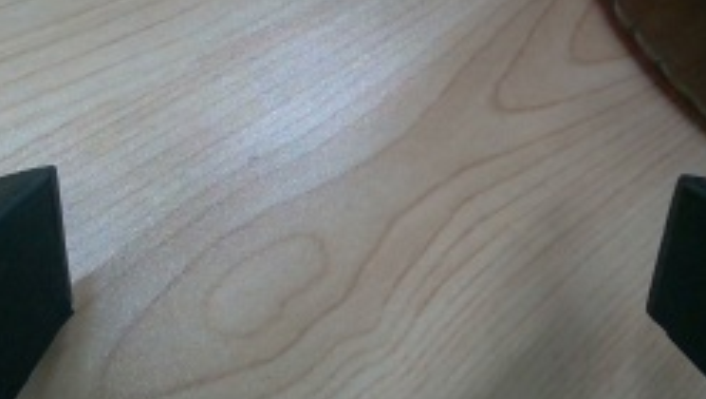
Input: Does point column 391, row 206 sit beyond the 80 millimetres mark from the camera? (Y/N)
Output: Y.
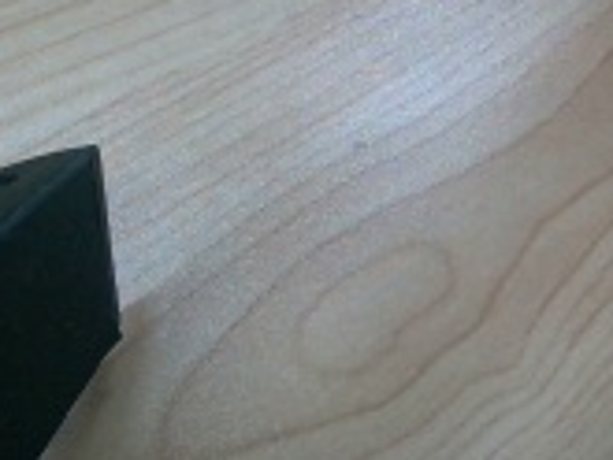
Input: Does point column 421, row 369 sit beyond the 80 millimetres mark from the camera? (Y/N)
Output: Y.
